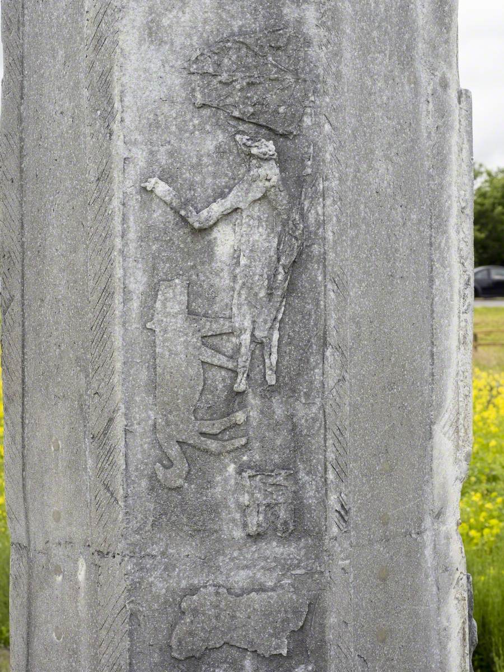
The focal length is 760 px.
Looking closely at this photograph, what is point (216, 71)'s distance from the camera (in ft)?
7.61

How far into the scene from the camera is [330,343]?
237 cm

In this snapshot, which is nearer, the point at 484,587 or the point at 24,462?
the point at 24,462

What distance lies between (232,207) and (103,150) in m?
0.43

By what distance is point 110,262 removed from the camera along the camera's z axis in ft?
7.59

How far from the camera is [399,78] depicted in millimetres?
2520

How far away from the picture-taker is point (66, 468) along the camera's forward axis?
2.52 m

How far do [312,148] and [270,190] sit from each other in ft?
0.61

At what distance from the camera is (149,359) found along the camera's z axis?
2332 millimetres

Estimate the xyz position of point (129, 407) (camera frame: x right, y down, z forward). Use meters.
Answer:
(-0.38, 0.22, 2.33)

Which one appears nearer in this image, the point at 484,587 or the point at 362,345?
the point at 362,345

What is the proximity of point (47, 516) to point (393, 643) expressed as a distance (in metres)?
1.24

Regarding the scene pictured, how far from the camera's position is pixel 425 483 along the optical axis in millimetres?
2602

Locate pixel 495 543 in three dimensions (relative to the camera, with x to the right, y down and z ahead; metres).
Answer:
(1.40, 1.20, 4.36)

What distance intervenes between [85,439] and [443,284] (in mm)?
1329

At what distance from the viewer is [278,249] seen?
2355 mm

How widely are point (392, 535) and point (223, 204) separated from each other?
1.22 metres

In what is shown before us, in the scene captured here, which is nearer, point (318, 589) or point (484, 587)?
point (318, 589)

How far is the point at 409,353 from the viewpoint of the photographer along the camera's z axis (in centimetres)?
256

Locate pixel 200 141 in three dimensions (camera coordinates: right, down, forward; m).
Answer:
(-0.16, -0.60, 2.33)

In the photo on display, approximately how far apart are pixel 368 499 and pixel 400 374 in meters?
0.43
